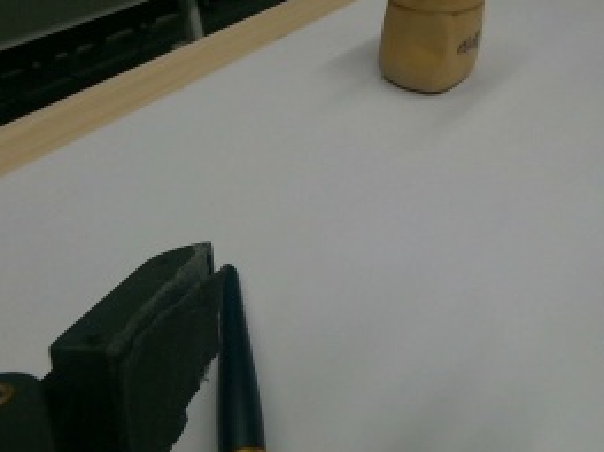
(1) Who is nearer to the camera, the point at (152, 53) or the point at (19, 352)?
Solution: The point at (19, 352) is the nearer one.
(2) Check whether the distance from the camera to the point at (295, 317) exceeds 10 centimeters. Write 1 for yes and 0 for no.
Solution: 1
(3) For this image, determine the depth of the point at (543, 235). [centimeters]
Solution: It's about 26.0 centimeters away.
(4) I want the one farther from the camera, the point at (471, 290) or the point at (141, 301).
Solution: Looks like the point at (471, 290).
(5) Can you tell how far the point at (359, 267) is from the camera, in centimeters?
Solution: Its depth is about 25.4 centimeters.
